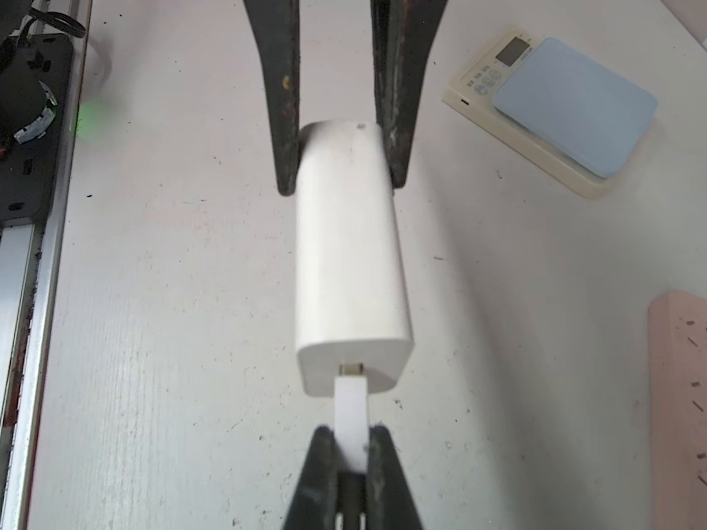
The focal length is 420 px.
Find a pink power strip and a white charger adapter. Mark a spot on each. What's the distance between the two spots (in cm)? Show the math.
Pink power strip: at (701, 420), depth ≈ 27.3 cm
White charger adapter: at (351, 278), depth ≈ 9.3 cm
Gap in the image plane ≈ 25.5 cm
Depth gap = 27.3 − 9.3 = 18.0 cm
Distance = √(gap in the image plane² + depth gap²) = √(25.5² + 18.0²) = 31.2 cm
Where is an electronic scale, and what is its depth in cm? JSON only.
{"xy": [550, 106], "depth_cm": 39.9}
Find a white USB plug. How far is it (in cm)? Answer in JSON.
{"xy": [351, 408], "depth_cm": 9.3}
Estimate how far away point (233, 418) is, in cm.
27.4
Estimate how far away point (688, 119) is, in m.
0.46
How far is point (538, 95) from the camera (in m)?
0.41
